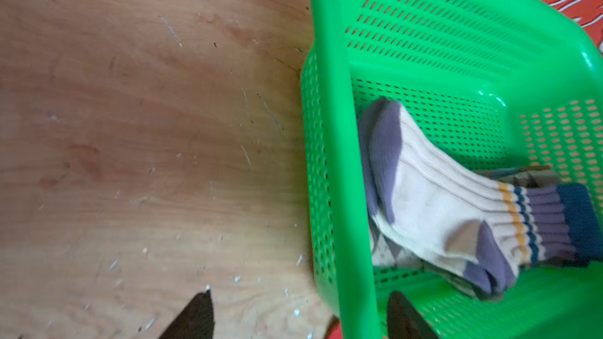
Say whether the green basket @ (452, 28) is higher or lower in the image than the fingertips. higher
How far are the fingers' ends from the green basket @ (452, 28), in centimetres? 24.7 centimetres
